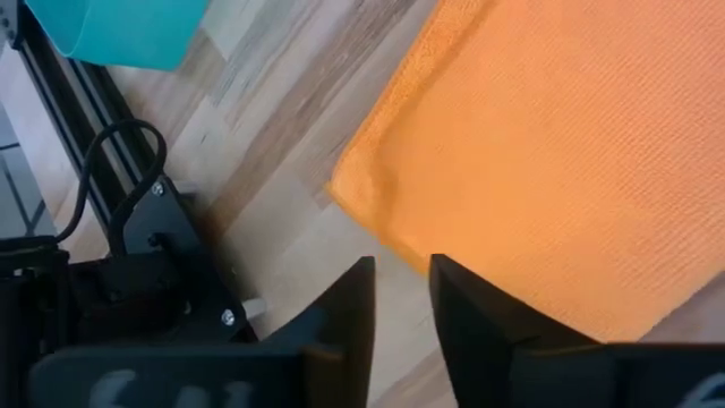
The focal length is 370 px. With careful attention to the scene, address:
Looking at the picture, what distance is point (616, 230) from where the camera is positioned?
0.494ft

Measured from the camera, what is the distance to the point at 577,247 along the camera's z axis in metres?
0.16

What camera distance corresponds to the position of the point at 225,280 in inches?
9.58

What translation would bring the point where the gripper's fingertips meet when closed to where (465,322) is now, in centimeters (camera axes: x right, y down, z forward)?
(1.1, 0.5, -3.4)

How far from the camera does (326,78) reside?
217 millimetres

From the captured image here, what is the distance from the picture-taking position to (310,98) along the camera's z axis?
0.22m

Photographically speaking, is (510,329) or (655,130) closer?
(510,329)

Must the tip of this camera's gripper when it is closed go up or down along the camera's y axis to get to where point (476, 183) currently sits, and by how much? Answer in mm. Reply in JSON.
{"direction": "up", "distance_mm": 31}

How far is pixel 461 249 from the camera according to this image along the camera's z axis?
0.593ft

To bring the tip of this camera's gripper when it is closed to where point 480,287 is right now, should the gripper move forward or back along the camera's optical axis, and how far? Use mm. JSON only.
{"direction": "back", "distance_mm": 29}

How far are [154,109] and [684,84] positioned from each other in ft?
1.11

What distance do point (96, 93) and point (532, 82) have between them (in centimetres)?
33.6

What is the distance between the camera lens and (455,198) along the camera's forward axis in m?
0.18

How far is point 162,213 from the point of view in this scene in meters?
0.26

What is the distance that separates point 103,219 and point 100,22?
15.9 centimetres

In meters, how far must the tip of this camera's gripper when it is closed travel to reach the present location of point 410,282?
0.09

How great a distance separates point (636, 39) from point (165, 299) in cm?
27.7

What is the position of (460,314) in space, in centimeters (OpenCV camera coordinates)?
(2.0, 2.3, 7.8)

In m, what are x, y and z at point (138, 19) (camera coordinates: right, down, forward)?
(-0.150, -0.125, 0.240)

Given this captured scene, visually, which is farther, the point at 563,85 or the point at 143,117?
the point at 143,117

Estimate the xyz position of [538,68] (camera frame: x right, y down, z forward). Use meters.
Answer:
(0.077, -0.062, 0.162)

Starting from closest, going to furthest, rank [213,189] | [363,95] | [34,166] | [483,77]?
[483,77] → [363,95] → [213,189] → [34,166]

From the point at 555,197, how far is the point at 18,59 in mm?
541

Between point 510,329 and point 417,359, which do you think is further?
point 417,359

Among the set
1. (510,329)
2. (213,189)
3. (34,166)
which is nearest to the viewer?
(510,329)

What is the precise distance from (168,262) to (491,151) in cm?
20.4

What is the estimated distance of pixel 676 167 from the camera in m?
0.14
